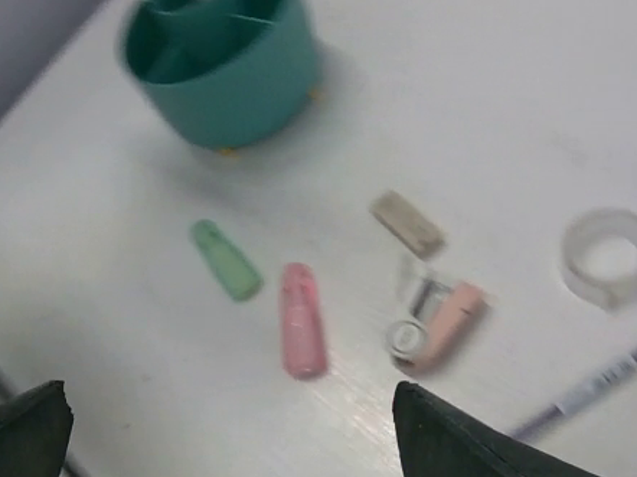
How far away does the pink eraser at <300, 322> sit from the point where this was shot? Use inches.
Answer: 15.4 inches
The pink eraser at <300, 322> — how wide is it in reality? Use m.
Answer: 0.029 meters
